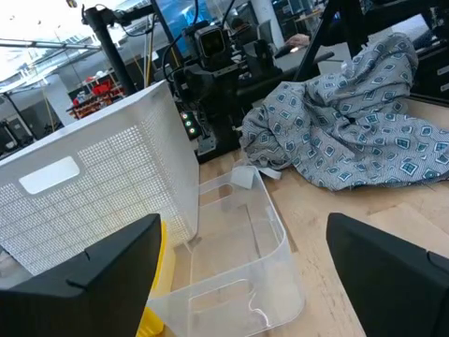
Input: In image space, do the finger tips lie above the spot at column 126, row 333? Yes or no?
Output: Yes.
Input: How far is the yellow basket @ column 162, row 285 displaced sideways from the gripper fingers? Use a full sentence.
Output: The left-right offset of the yellow basket with respect to the end effector is 7.4 centimeters to the left.
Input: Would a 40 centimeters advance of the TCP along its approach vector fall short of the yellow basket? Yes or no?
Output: No
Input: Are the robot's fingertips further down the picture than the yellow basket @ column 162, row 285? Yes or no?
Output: No.
